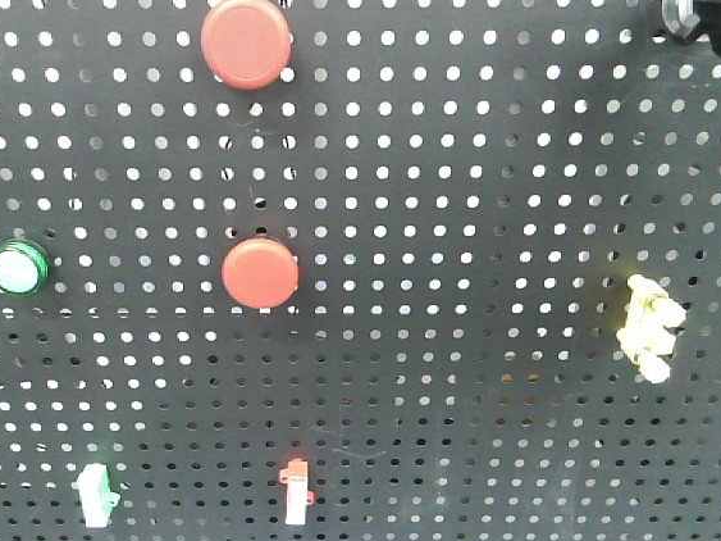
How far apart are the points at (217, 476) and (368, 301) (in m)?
0.155
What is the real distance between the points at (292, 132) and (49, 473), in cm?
26.9
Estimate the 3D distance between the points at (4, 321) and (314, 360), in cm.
17.8
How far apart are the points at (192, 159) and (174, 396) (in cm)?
14.4
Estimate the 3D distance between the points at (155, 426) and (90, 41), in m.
0.218
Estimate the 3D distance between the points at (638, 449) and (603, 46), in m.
0.246
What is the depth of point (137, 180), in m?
0.320
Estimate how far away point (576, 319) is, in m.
0.363
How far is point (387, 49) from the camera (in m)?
0.298
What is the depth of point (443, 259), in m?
0.341
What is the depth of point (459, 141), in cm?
31.5
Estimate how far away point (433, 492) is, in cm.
41.6
